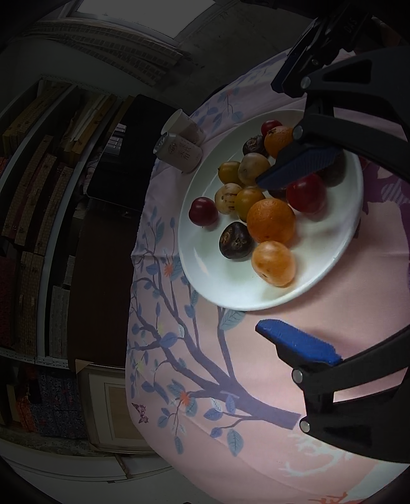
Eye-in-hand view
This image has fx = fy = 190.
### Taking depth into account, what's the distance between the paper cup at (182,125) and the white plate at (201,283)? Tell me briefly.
Around 32.8 cm.

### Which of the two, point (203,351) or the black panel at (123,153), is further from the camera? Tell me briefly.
That's the black panel at (123,153).

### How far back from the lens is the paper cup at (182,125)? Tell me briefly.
Depth: 34.0 cm.

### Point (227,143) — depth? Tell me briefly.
Somewhere near 26.8 cm.

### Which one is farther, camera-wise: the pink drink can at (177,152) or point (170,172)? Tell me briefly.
Probably point (170,172).

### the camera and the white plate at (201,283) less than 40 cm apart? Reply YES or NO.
YES.

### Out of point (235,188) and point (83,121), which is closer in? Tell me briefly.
Should be point (235,188).

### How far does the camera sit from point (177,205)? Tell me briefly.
Close to 38.5 cm.

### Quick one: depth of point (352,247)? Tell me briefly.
Point (352,247) sits about 13.6 cm away.

